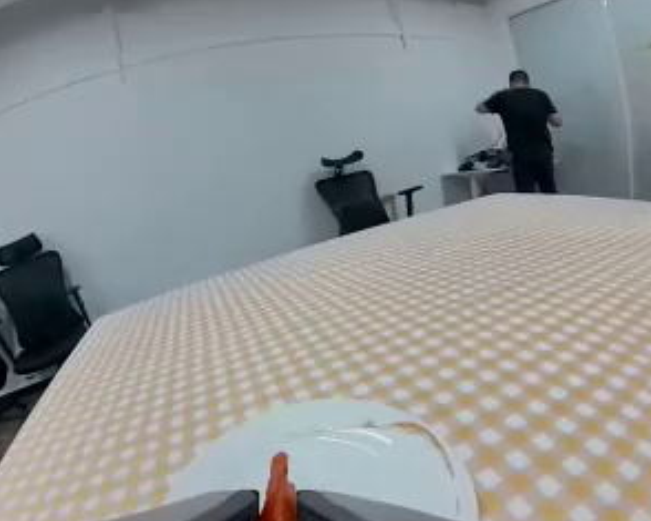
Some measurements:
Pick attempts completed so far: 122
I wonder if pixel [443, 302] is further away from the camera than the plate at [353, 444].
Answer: yes
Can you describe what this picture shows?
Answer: A gripper holds a reddish-orange object near a white plate on a checkered table, with black office chairs and a person in dark clothes in the background.
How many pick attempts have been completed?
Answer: 122 pick attempts
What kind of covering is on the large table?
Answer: The table has a yellow and white checkered covering.
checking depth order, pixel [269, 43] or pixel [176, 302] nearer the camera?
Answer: Of pixel [269, 43] and pixel [176, 302], the shallower in depth is pixel [176, 302].
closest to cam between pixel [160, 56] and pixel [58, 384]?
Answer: Of pixel [160, 56] and pixel [58, 384], nearest the camera position is pixel [58, 384].
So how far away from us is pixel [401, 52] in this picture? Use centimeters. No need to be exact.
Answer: Seen from the camera, pixel [401, 52] lies at a depth of 295cm.
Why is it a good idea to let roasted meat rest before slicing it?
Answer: Resting helps the meat keep more of its juices when it is cut.
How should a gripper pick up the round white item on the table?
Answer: Grip it gently by the rim and keep it level, since it could be breakable.
